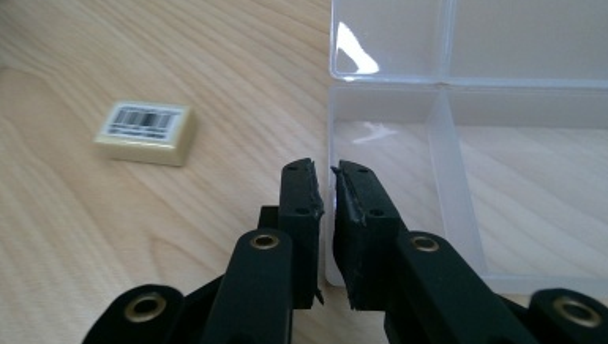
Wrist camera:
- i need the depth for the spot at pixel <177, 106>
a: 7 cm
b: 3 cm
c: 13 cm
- c
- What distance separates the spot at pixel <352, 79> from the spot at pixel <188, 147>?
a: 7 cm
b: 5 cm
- a
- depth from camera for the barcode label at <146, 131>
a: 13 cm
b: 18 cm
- a
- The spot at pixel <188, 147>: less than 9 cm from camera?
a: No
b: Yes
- a
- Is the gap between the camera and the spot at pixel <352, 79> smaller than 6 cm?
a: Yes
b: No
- b
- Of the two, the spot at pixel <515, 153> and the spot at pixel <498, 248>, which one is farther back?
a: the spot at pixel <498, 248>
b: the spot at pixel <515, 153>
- b
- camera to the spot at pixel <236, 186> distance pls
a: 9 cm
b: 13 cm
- b
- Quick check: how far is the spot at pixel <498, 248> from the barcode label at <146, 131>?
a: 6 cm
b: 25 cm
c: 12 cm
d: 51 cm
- c
